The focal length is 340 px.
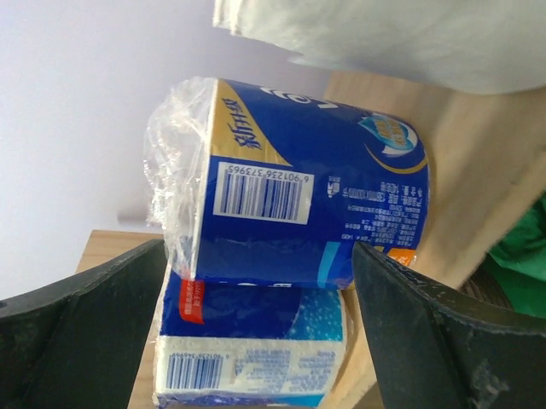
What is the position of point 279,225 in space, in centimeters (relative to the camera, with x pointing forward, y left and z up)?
(12.9, -0.3, -0.7)

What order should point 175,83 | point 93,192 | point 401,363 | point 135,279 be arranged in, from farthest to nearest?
point 93,192, point 175,83, point 135,279, point 401,363

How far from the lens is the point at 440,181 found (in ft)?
0.496

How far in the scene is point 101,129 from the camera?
30.5 cm

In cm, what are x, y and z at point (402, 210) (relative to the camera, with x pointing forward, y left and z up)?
(14.1, -5.5, -0.2)

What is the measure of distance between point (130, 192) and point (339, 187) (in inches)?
11.11

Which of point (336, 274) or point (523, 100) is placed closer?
point (523, 100)

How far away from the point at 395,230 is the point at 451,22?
8.2cm

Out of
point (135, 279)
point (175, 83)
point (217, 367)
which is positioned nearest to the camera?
point (135, 279)

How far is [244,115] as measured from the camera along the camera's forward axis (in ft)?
0.423

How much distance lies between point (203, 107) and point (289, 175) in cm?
4.4

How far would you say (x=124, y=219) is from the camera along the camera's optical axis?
0.372m

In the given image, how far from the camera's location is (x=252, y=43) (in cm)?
27.7

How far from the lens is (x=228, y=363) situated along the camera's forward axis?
18.5 centimetres

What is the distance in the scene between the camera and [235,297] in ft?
0.632

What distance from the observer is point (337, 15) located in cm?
8.5

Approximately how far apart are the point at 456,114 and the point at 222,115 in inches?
4.02

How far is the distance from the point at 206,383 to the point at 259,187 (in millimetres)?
127

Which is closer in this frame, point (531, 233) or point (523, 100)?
point (523, 100)

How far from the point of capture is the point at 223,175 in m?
0.120

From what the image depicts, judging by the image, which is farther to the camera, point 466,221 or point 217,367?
point 217,367

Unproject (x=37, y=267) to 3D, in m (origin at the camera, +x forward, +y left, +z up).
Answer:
(0.404, 0.286, -0.074)

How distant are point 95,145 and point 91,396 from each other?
276 millimetres
